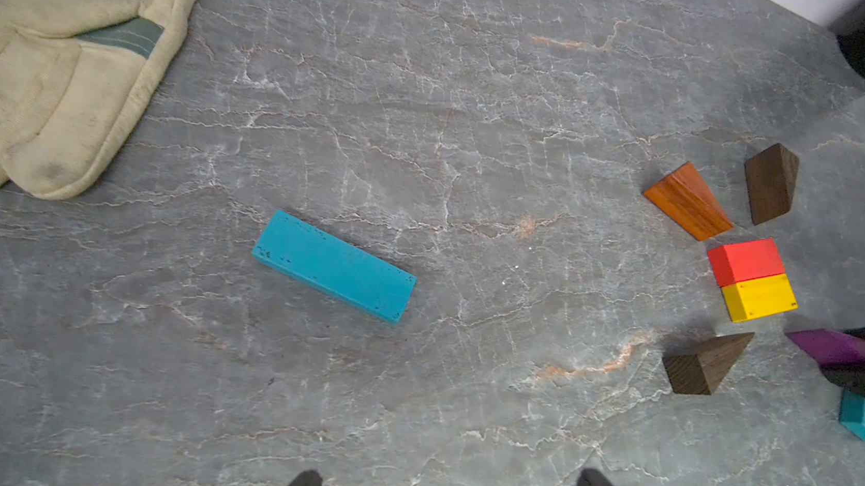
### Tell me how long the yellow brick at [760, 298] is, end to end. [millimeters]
58

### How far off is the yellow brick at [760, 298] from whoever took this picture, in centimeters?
28.1

